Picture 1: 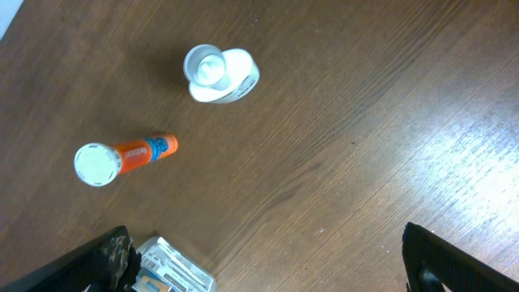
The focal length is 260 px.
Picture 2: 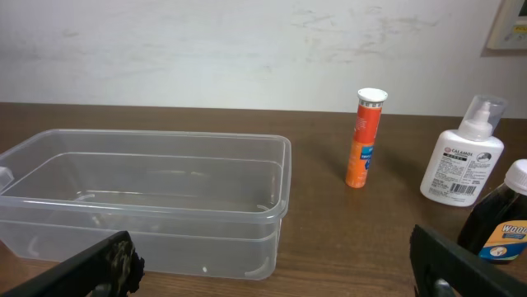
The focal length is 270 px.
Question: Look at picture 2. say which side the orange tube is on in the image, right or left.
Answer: right

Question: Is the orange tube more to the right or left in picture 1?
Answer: left

